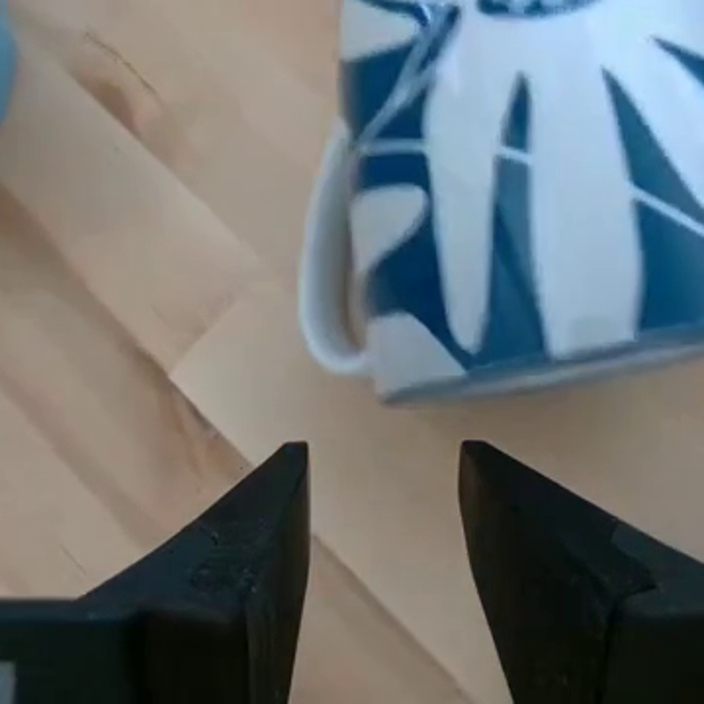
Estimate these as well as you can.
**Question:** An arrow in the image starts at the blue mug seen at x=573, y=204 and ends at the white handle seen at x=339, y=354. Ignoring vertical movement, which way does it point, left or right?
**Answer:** left

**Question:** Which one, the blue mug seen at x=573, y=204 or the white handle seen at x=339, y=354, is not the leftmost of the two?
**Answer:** the blue mug

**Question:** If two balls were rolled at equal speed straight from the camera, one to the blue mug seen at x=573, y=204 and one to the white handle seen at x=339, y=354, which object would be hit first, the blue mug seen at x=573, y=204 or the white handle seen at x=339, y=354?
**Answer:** the blue mug

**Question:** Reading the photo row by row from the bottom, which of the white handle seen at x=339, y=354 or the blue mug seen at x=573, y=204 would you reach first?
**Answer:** the white handle

